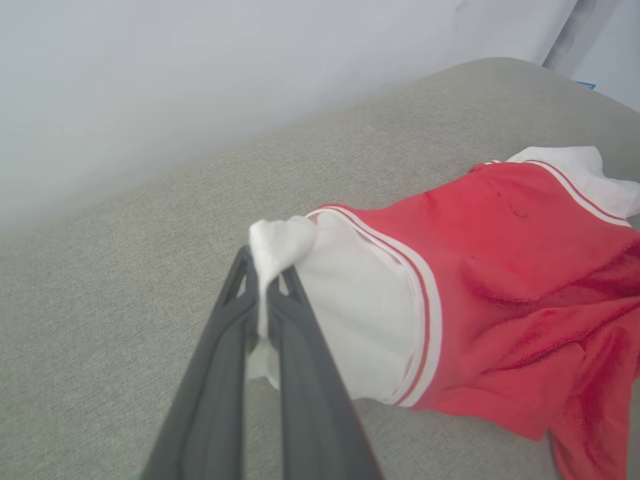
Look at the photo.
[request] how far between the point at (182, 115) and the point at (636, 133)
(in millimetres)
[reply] Approximately 656 millimetres.
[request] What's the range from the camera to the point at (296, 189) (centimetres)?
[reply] Its depth is about 35.4 centimetres.
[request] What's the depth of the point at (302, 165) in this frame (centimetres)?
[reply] Its depth is about 38.4 centimetres.
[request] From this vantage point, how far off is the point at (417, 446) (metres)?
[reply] Somewhere near 0.225 metres.
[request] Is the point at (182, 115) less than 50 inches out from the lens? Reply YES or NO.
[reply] YES.
